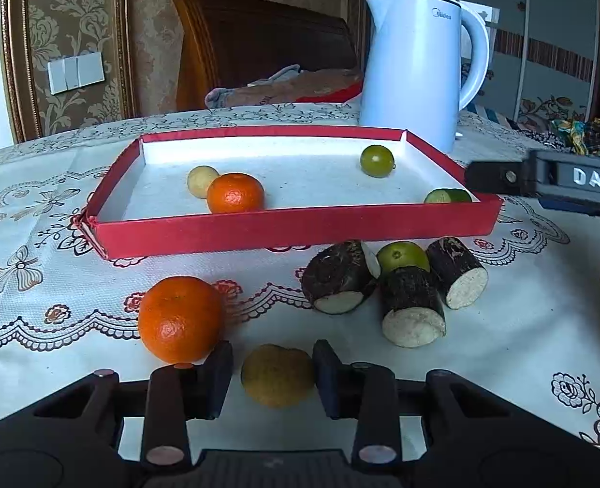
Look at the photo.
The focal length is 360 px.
Operator: The tablecloth seen at column 10, row 327 from the surface at column 207, row 435, distance? Report lengths in mm.
Robot: 143
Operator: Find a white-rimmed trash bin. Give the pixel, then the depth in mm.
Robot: No white-rimmed trash bin in view.
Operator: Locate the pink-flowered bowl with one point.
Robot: Pink-flowered bowl not visible.
Operator: How far is the surface at column 440, row 45 from where the picture was taken? Report lengths in mm.
Robot: 415
Operator: Give the pixel coordinates of a yellowish fruit.
Robot: column 277, row 374
